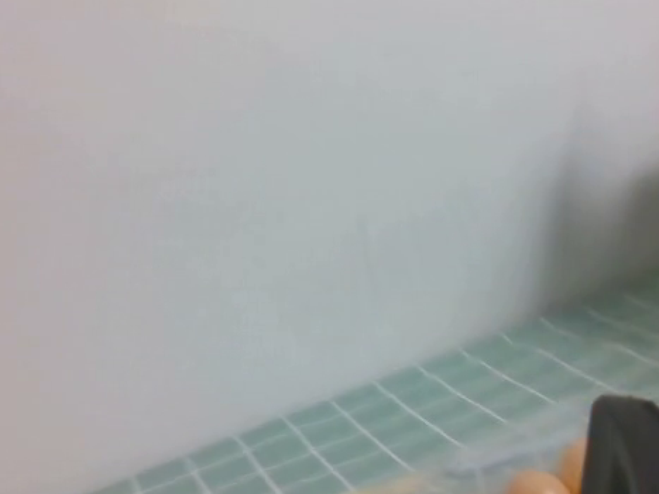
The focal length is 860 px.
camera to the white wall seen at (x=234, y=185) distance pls Roughly 740 mm from the viewpoint.
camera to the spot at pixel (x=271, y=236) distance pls Roughly 765 mm from the viewpoint.
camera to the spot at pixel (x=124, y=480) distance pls Roughly 778 mm from the viewpoint.
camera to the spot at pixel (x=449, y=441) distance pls Roughly 712 mm from the viewpoint.
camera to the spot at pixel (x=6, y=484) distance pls Roughly 727 mm from the viewpoint.
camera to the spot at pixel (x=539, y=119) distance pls Roughly 854 mm from the viewpoint.
